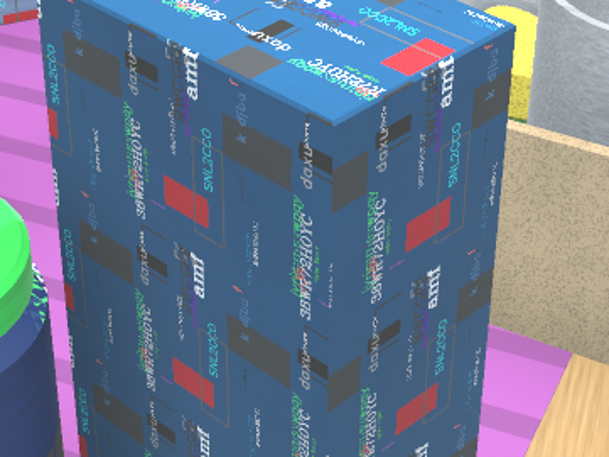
(1) dist the spot at pixel (x=186, y=424) to the box seen at (x=275, y=248)? [millimetres] Reply in plain English.
Solution: The box seen at (x=275, y=248) lies at a distance from the spot at pixel (x=186, y=424) of about 80 mm.
(2) Figure out whether the spot at pixel (x=525, y=36) or the spot at pixel (x=371, y=439) is nearer the camera. Reply in plain English.
Solution: In this photo, of the spot at pixel (x=371, y=439) and the spot at pixel (x=525, y=36), the one closer to the camera is the spot at pixel (x=371, y=439).
(3) Of the box seen at (x=275, y=248) and the spot at pixel (x=186, y=424), which is a longer way from the camera? Reply in plain English.
Solution: Depth comparison of the box seen at (x=275, y=248) and the spot at pixel (x=186, y=424): the farther is the spot at pixel (x=186, y=424).
(4) Which of the two, the spot at pixel (x=14, y=32) or the spot at pixel (x=380, y=387), is further from the camera? Reply in plain English.
Solution: Comparing how far the spot at pixel (x=14, y=32) and the spot at pixel (x=380, y=387) are from the camera, the farther is the spot at pixel (x=14, y=32).
(5) How far away does the spot at pixel (x=102, y=408) sit from the point where this was shot? [millimetres] Reply in plain English.
Solution: In camera coordinates, the spot at pixel (x=102, y=408) has a depth of 447 mm.
(6) Need depth of the spot at pixel (x=97, y=154) from the camera. [millimetres] Reply in plain English.
Solution: From where the picture was taken, the spot at pixel (x=97, y=154) is about 392 mm away.
(7) distance the spot at pixel (x=14, y=32) and the spot at pixel (x=102, y=408)
[millimetres] Reply in plain English.
Solution: The Euclidean distance from the spot at pixel (x=14, y=32) to the spot at pixel (x=102, y=408) measures 290 mm.
(8) Measure the straight-line distance from the spot at pixel (x=97, y=154) to the spot at pixel (x=525, y=36). [millimetres] Reply in plain English.
Solution: From the spot at pixel (x=97, y=154) to the spot at pixel (x=525, y=36) it is 276 mm.
